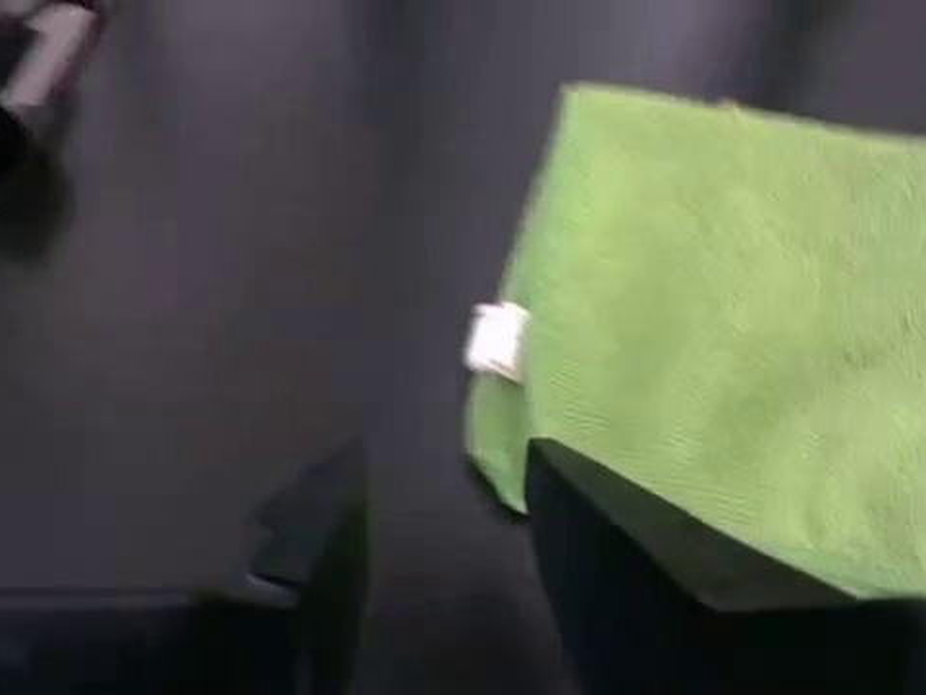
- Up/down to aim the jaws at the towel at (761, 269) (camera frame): up
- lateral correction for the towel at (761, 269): right by 10.6 cm
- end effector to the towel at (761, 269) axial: 9.8 cm
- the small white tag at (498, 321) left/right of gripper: right
